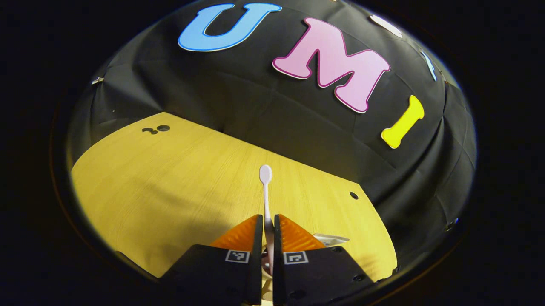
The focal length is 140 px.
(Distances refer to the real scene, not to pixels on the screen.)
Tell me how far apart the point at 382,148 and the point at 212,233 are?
2.160 feet

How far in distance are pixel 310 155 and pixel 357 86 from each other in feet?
1.101

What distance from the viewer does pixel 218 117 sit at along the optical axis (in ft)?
1.481

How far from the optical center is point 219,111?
17.01 inches

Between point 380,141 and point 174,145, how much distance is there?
735 mm

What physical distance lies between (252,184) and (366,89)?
488 millimetres

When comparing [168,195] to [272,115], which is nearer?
[168,195]

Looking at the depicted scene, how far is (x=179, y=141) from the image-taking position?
14.05 inches

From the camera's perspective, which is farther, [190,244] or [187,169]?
[187,169]

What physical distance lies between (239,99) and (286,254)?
44.7cm

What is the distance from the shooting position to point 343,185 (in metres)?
0.515

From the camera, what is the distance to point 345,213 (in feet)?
1.183

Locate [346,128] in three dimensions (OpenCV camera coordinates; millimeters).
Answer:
(261, -112, 412)

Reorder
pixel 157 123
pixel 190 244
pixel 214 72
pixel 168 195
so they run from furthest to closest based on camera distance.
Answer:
pixel 157 123 > pixel 214 72 > pixel 168 195 > pixel 190 244

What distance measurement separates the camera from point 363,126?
1.296 ft

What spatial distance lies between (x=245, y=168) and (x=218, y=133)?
0.703ft

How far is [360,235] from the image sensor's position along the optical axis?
290mm

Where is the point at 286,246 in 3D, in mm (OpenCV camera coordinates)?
(11, 74, 78)

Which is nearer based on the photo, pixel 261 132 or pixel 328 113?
pixel 328 113

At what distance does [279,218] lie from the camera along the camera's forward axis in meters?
0.128

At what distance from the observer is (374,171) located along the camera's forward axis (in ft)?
1.700

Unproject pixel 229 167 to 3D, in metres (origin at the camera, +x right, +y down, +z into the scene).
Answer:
(-0.115, 0.035, 0.359)

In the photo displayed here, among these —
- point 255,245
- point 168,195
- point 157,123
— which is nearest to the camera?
point 255,245
